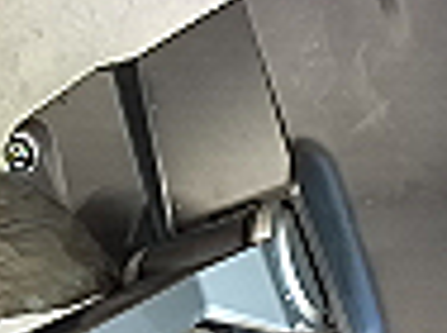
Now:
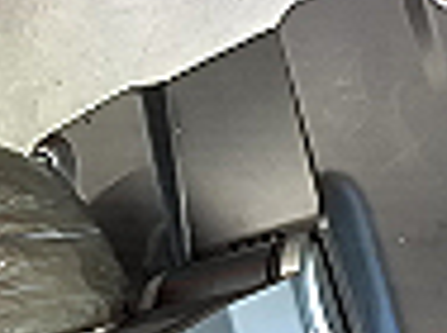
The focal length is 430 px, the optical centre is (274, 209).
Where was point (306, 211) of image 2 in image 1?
[279, 179]
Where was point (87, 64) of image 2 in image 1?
[69, 15]
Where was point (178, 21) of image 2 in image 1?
out of view
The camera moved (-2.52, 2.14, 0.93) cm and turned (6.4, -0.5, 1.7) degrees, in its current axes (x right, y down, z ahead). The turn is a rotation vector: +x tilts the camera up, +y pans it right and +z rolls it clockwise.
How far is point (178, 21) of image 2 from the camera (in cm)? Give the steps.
Same point in image 1: out of view, so can't triangulate
Depth ≈ 79.7 cm
